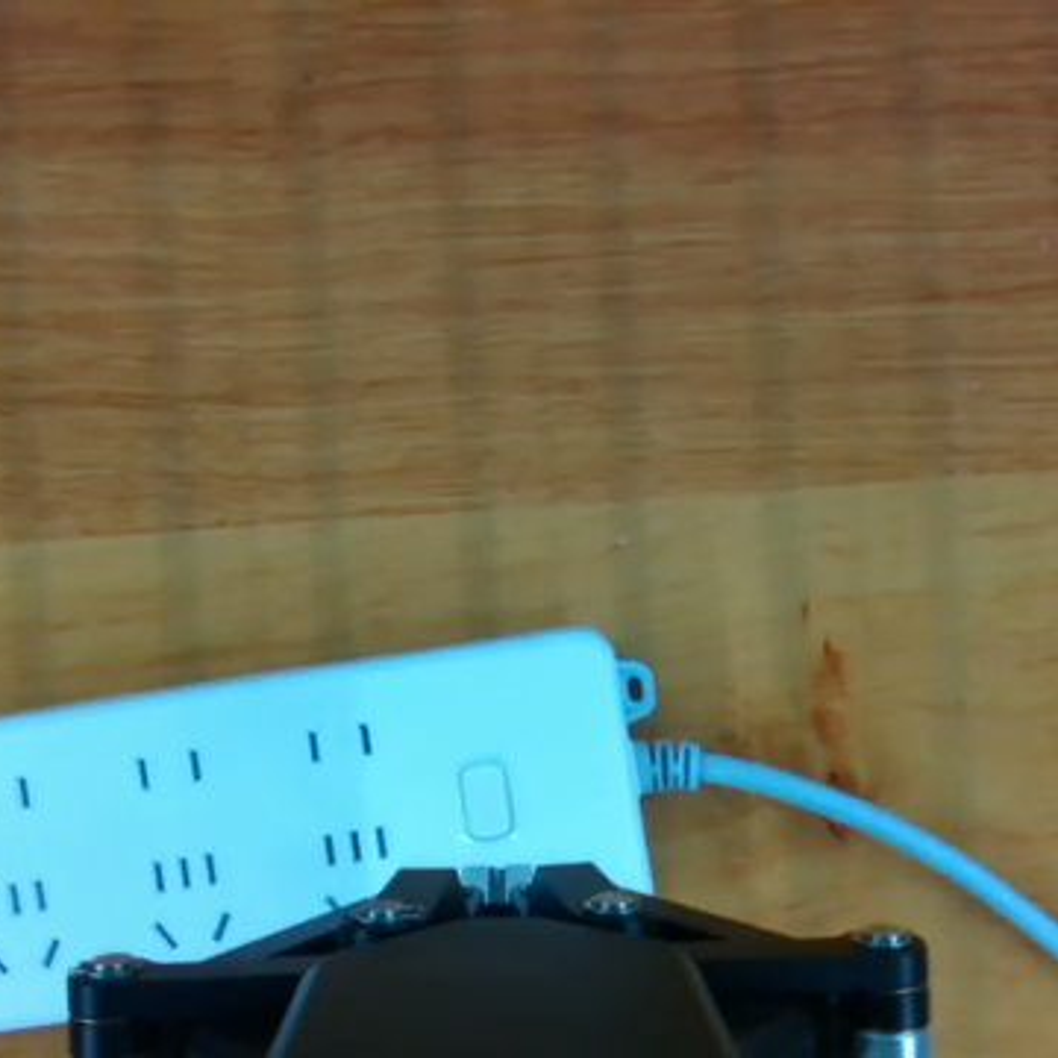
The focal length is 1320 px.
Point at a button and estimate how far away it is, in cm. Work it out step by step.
Position in the image: (480, 780)
Endpoints: (480, 764), (491, 839)
Size in the image = √((491 - 480)² + (839 - 764)²) = 76 px
Actual size ≈ 1.8 cm
Distance from the camera = focal length × actual size / size in the image = 1320 × 1.8 / 76 = 31.3 cm
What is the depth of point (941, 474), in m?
0.346
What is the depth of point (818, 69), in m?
0.346
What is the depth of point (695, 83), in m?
0.347
